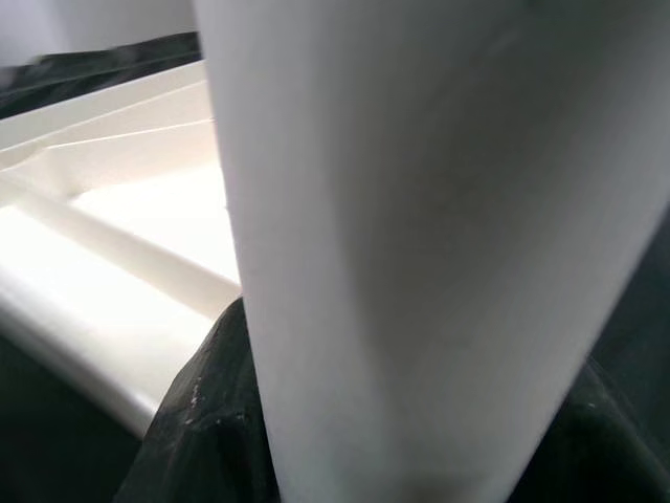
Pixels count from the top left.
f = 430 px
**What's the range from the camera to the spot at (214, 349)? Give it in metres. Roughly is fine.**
Somewhere near 0.07m.

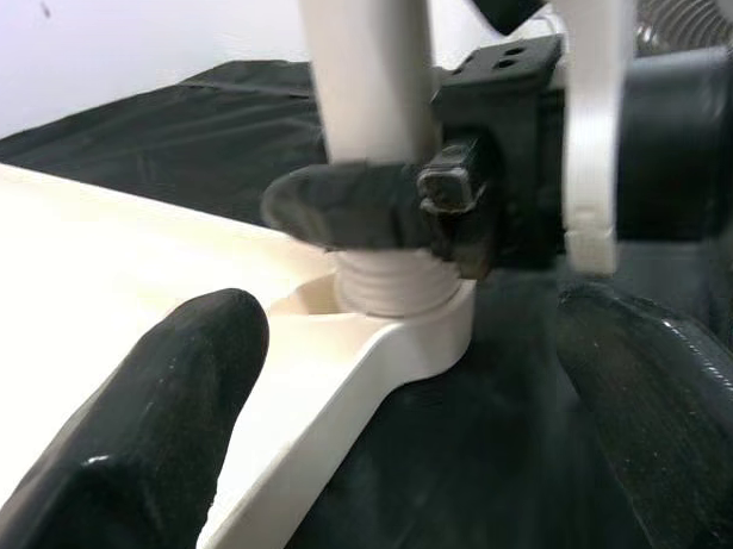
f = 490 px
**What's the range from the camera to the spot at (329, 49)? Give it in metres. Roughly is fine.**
Somewhere near 0.14m.

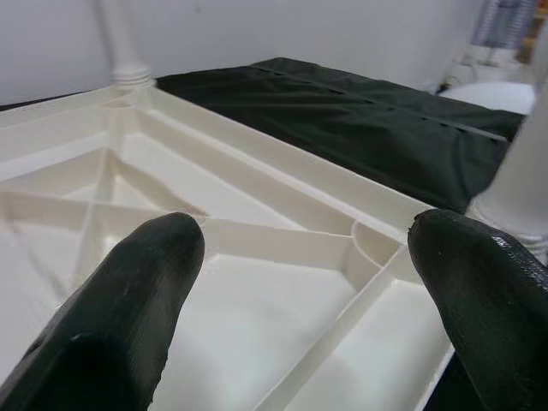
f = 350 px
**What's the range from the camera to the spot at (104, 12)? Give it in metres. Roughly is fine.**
Somewhere near 0.43m.

